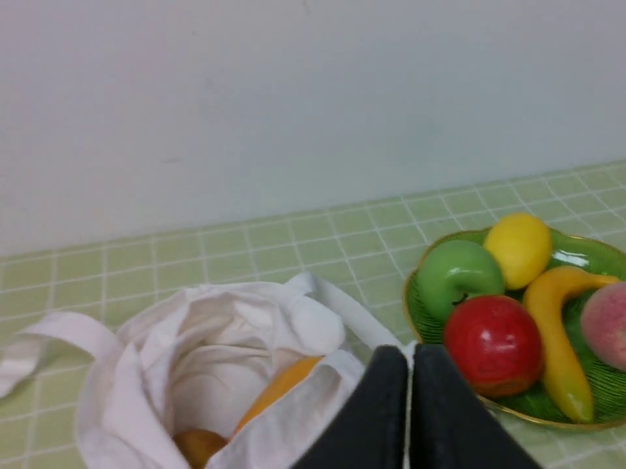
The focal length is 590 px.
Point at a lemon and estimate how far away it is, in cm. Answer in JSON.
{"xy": [519, 241], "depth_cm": 55.1}
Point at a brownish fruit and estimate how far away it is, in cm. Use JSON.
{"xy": [197, 441], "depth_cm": 39.3}
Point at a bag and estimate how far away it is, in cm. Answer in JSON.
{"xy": [183, 369], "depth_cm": 45.8}
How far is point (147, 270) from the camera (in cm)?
59.3
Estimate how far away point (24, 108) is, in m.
0.522
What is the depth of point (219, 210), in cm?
65.0
